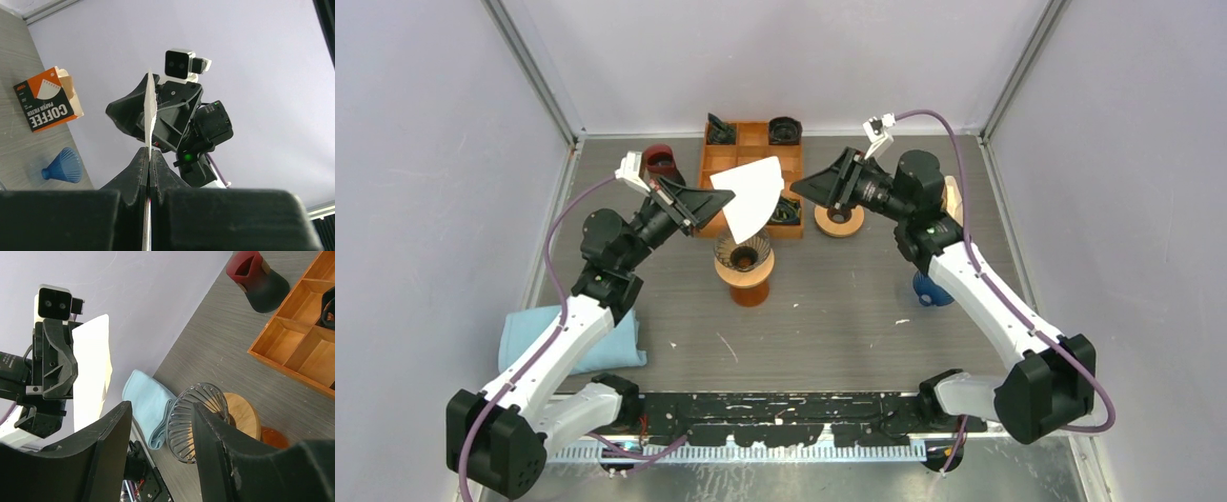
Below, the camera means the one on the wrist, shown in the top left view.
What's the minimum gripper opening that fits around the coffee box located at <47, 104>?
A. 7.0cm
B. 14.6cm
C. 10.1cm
B
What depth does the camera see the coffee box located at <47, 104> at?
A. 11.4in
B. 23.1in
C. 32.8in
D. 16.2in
B
